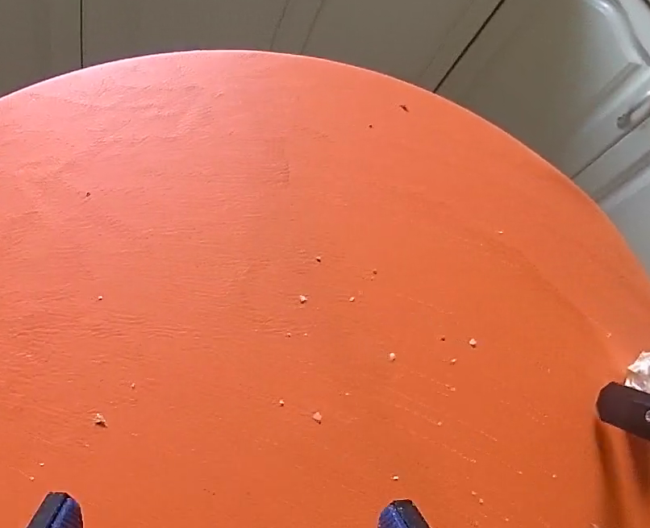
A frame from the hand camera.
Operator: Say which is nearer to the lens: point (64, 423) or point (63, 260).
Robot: Point (64, 423).
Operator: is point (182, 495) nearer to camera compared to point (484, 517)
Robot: Yes.
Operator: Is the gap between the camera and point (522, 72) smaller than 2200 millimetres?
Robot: Yes.
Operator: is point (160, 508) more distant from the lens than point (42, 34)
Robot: No.
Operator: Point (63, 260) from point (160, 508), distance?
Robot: 89 millimetres.
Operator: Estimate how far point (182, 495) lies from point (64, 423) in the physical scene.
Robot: 42 millimetres.
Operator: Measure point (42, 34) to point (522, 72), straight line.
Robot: 992 millimetres.
